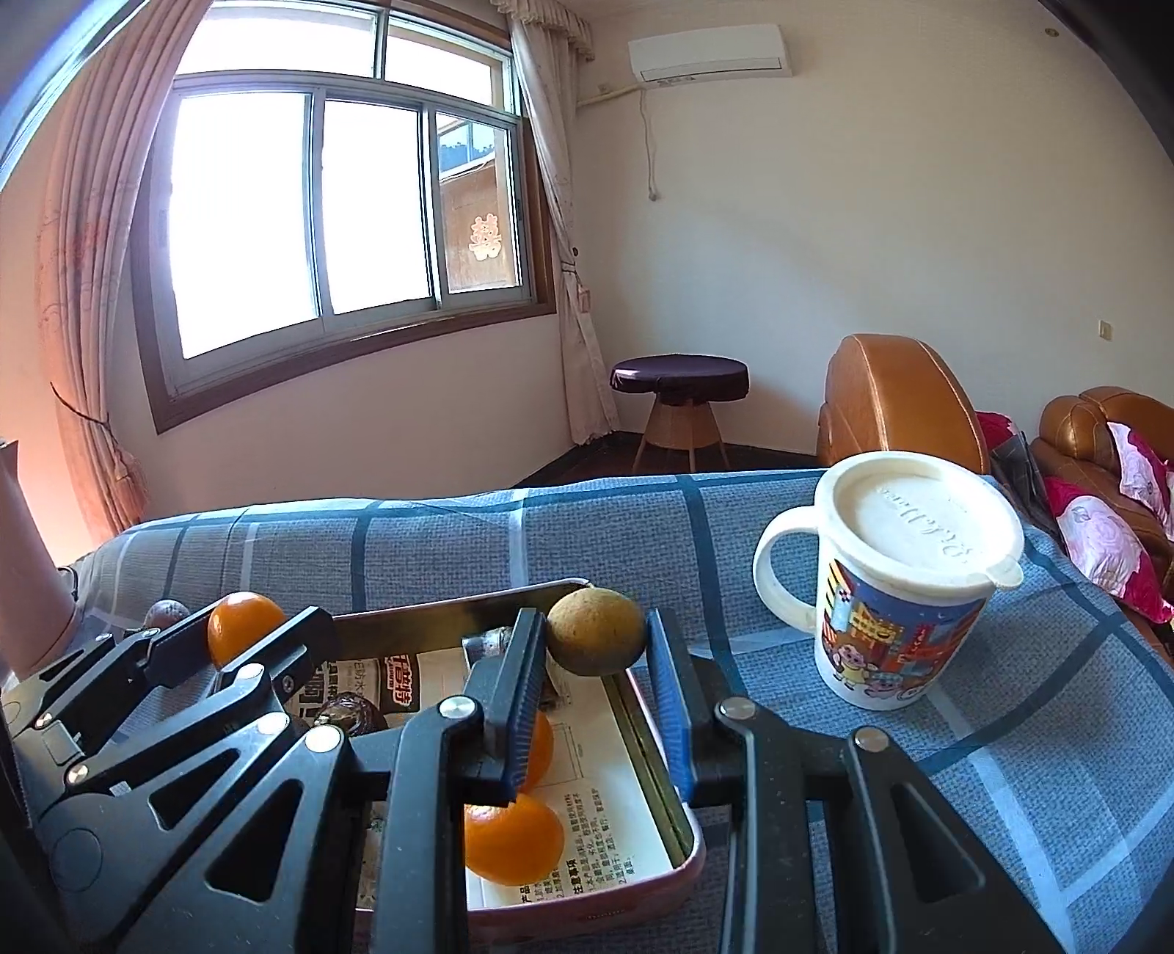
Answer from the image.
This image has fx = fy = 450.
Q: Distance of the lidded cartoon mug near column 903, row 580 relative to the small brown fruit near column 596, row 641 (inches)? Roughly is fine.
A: 4 in
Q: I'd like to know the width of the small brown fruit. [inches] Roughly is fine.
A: 1 in
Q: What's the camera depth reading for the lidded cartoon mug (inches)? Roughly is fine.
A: 5 in
